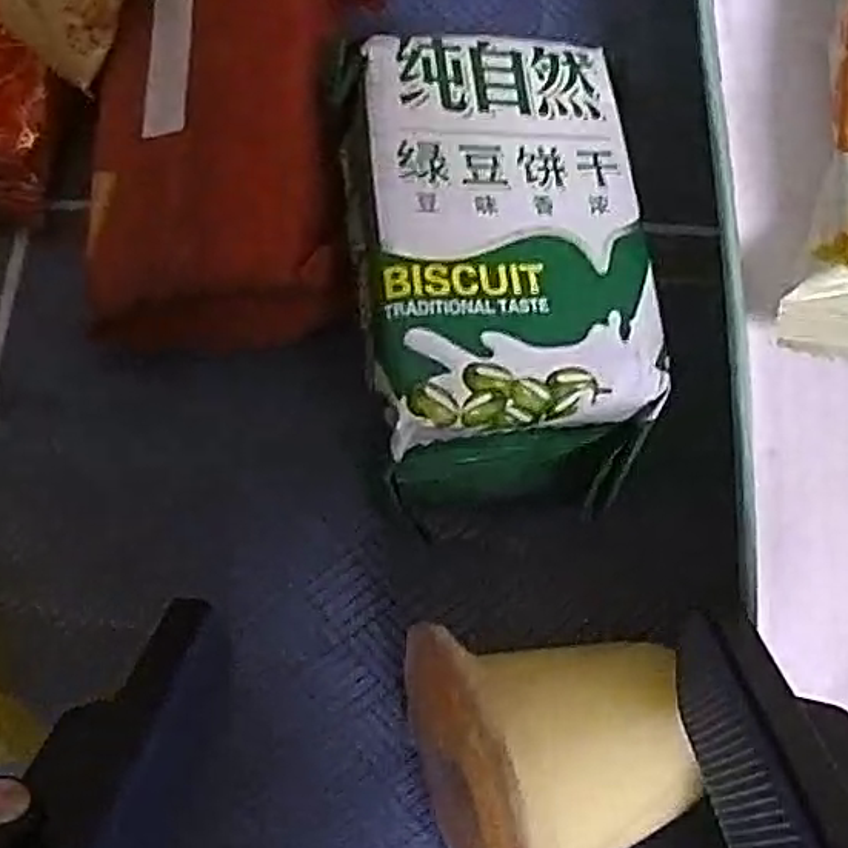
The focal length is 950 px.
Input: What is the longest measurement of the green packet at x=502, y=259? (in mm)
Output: That's around 71mm.
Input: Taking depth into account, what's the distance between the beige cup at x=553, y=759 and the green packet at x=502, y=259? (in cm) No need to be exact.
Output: The distance is about 7cm.
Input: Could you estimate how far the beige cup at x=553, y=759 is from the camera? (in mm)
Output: Depth: 110mm.
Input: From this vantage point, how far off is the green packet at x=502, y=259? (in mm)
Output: 130mm from the camera.
